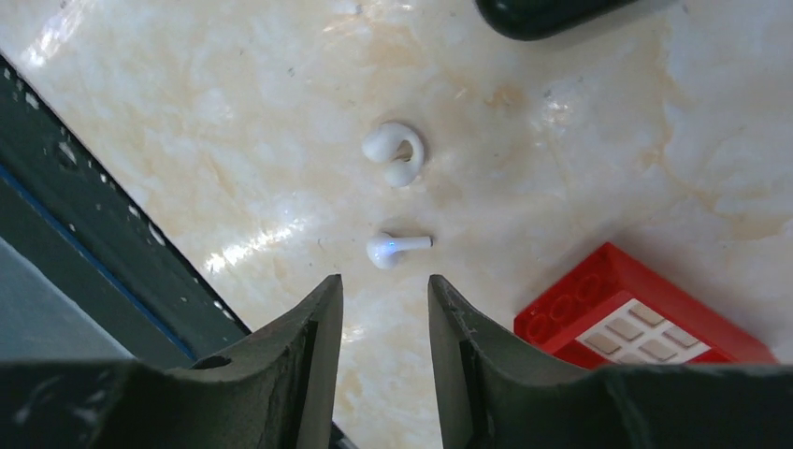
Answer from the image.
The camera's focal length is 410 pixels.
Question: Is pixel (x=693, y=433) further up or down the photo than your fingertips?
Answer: down

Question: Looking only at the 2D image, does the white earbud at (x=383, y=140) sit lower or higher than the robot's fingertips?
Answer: higher

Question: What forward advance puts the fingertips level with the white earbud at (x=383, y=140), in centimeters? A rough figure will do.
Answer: 5

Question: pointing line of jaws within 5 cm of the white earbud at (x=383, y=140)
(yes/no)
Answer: yes

